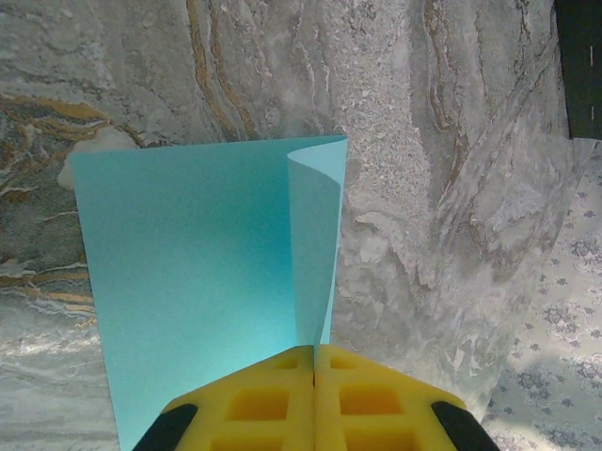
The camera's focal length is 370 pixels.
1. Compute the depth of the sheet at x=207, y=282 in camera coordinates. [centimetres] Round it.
It's 12 centimeters away.
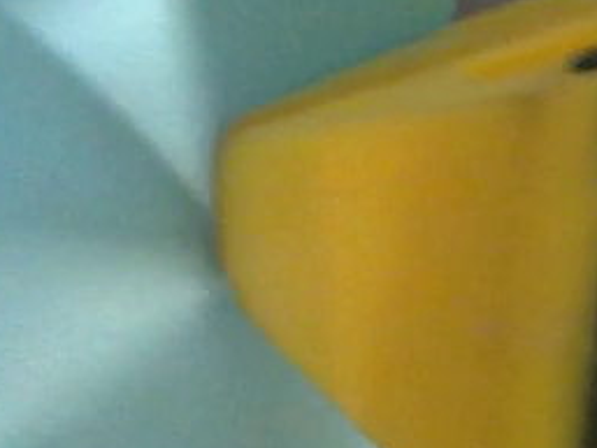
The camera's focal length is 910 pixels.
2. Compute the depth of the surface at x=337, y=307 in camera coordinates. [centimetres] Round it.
It's 7 centimeters away.
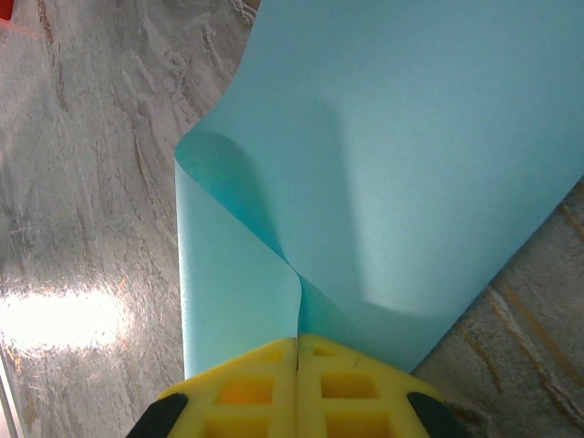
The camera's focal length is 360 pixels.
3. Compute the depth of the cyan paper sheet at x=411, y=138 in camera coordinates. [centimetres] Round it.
It's 8 centimeters away.
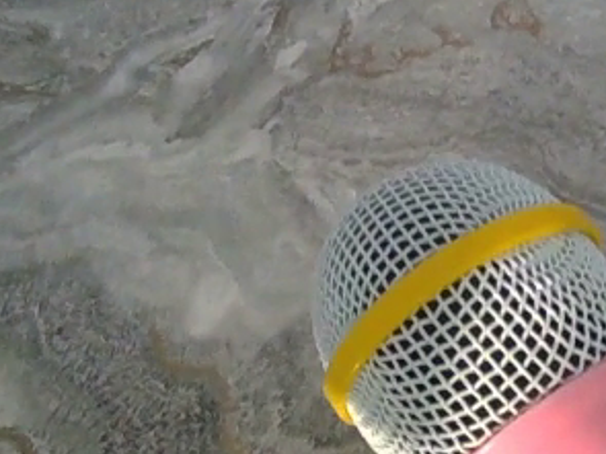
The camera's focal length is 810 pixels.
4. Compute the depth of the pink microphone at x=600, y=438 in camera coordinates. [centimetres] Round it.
It's 10 centimeters away.
